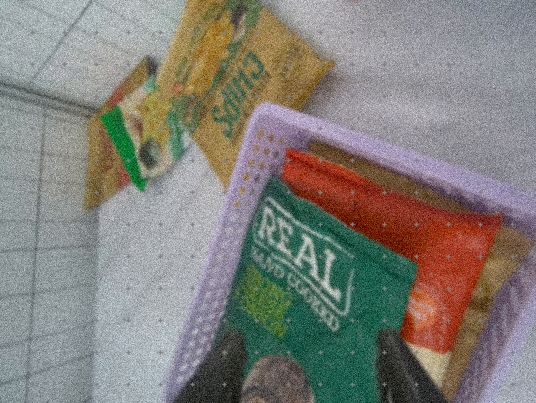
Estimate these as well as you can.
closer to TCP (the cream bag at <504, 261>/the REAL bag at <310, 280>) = REAL bag
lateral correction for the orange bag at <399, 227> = right
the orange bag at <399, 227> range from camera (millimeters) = 216
